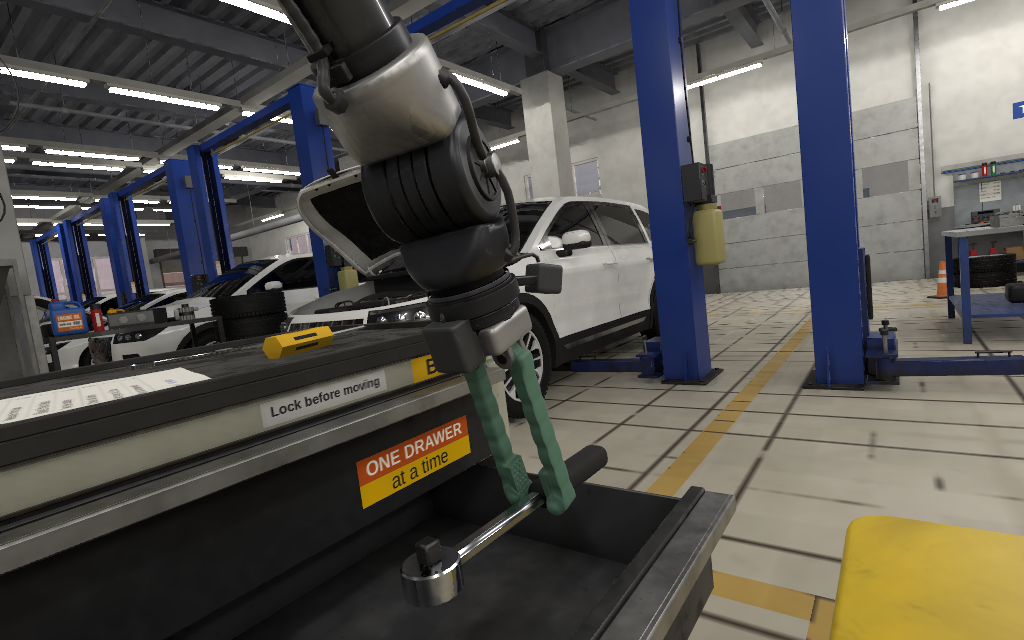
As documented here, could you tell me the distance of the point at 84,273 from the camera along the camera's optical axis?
12.524 meters

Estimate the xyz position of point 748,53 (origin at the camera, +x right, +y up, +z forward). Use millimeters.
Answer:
(4684, 5278, 10180)

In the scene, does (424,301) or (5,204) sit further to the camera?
(5,204)

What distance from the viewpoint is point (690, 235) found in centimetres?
364.0

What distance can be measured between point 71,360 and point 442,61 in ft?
23.481

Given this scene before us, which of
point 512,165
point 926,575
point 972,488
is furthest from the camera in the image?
point 512,165

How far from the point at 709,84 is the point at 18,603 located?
1234.8 cm

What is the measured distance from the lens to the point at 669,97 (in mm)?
3588

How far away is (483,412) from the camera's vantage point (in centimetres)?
41.9

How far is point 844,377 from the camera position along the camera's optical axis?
3204 millimetres

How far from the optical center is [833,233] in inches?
123.29

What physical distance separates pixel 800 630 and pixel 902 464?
1.205 m

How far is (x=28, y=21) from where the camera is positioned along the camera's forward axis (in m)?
7.274

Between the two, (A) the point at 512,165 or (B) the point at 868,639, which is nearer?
(B) the point at 868,639

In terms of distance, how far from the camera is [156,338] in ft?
17.933

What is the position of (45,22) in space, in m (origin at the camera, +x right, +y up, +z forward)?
(-6.577, 4.194, 7.246)

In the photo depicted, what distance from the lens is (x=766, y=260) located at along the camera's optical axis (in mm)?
10452

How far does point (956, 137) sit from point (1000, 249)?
1983 mm

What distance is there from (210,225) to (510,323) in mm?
9049

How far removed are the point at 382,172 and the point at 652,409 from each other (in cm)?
313.3

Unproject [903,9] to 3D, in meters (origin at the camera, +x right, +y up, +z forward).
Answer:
(5.583, 4.428, 7.331)

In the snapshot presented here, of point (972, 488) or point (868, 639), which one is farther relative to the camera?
point (972, 488)

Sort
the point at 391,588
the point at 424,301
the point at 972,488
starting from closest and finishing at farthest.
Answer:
the point at 391,588
the point at 972,488
the point at 424,301
